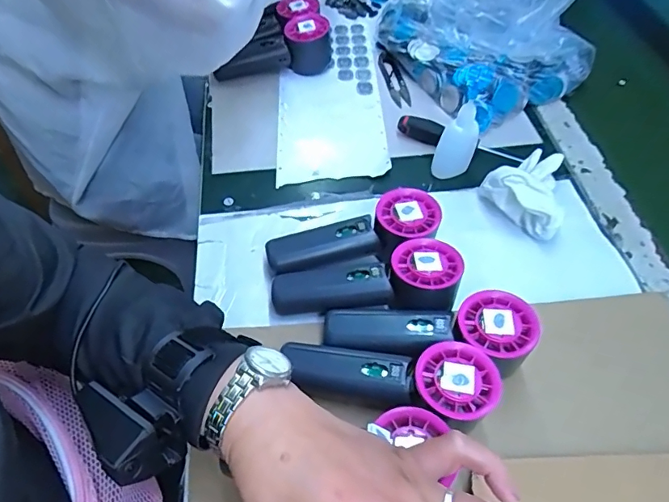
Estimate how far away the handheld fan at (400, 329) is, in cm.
37.3
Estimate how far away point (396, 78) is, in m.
0.61
